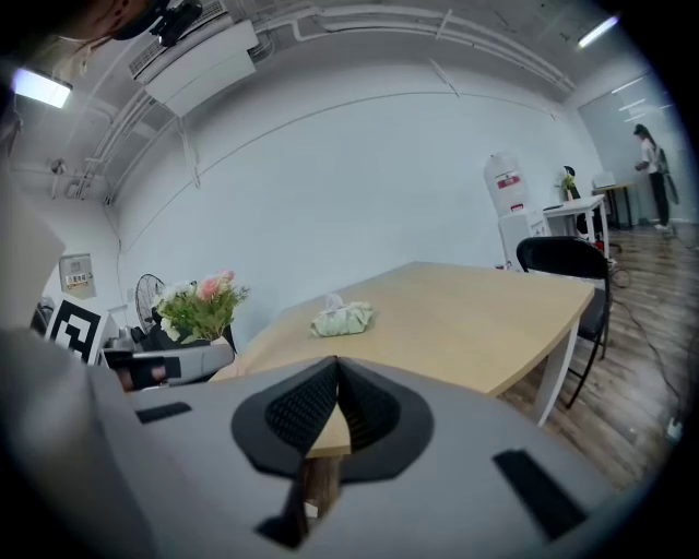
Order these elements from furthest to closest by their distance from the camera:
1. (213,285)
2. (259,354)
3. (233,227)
1. (233,227)
2. (259,354)
3. (213,285)

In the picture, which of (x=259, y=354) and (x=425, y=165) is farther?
(x=425, y=165)

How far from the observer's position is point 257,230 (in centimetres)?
108.5

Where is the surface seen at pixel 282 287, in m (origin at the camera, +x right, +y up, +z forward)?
(-0.442, -0.066, 1.133)

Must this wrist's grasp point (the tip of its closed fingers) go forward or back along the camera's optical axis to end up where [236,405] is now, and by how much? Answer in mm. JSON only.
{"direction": "back", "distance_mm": 51}

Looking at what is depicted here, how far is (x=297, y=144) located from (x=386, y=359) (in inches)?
55.29

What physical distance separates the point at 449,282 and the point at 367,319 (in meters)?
0.319

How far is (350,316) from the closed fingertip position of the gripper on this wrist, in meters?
0.312

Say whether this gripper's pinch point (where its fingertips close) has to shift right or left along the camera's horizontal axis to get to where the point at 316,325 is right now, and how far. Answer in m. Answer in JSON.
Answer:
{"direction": "left", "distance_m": 0.074}

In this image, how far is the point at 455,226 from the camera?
1036 millimetres

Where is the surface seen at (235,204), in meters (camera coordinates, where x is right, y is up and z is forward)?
(-0.828, 0.563, 1.060)

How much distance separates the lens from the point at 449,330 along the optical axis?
0.910 ft

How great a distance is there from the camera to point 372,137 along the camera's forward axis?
0.968m

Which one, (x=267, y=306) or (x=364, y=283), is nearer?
(x=364, y=283)

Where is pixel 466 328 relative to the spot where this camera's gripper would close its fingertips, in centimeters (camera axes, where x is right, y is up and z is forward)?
(23.5, -3.9, 15.1)

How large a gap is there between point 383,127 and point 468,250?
111.9 cm

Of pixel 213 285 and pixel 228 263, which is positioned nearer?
pixel 213 285

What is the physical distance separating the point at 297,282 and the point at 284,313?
0.242 m

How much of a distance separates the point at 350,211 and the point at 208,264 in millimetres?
1207

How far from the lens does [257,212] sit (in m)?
1.067

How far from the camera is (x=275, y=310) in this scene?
3.792ft

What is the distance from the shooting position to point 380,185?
102.0cm

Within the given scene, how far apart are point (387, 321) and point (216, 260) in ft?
4.437

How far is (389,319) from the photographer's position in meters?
0.427

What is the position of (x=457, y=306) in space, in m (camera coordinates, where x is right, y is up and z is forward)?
(0.267, -0.066, 0.343)

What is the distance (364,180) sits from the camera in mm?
1020

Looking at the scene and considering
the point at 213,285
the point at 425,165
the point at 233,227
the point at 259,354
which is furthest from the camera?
the point at 233,227
